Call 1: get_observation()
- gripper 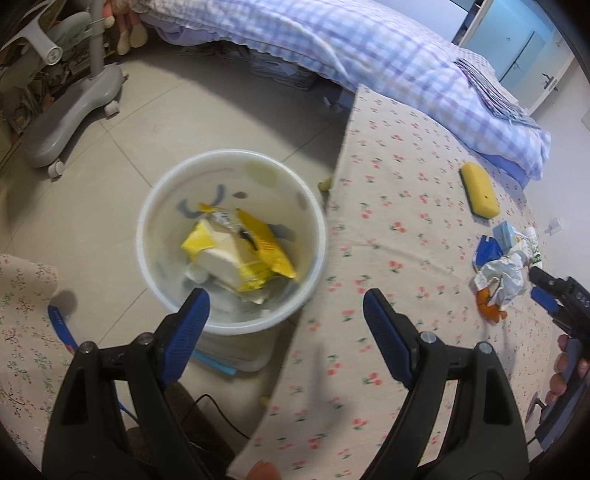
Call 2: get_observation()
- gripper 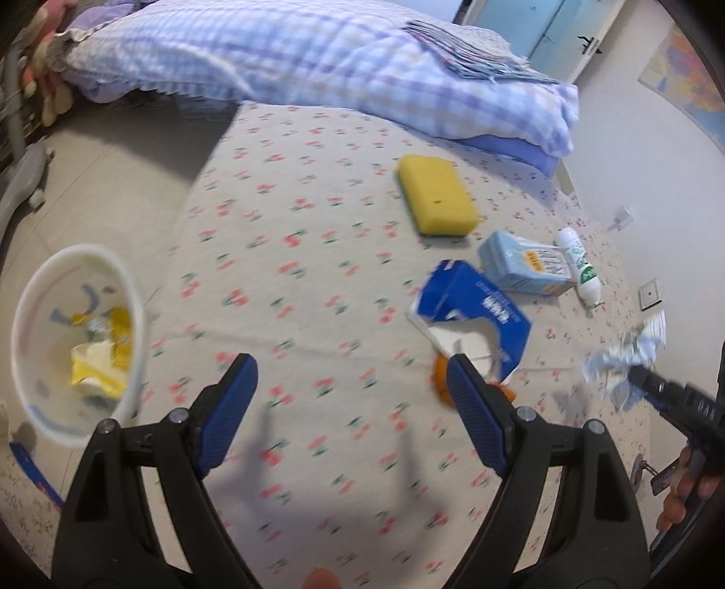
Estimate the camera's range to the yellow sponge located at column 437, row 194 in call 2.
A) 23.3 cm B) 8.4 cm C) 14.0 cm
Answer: A
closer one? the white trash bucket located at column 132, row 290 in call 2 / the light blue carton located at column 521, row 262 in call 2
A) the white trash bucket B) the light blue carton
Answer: A
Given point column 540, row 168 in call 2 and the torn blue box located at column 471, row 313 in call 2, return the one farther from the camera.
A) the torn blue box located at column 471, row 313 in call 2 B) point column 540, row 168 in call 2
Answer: B
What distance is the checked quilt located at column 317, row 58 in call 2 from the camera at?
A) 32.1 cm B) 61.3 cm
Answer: A
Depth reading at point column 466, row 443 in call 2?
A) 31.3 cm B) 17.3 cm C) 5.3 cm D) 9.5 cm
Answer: B
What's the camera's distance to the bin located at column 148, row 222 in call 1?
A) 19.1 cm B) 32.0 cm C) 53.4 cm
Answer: A
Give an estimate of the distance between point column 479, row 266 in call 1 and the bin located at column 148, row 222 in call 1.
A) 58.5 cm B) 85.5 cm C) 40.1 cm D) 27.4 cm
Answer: C
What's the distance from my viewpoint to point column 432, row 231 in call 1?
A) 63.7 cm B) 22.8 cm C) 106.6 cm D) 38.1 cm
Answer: B
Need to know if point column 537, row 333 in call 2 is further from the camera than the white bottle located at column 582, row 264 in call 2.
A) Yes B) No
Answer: B
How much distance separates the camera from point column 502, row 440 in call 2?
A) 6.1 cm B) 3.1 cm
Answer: A
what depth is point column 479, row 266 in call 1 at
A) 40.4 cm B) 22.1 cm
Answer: B
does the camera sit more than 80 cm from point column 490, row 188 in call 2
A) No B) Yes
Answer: A
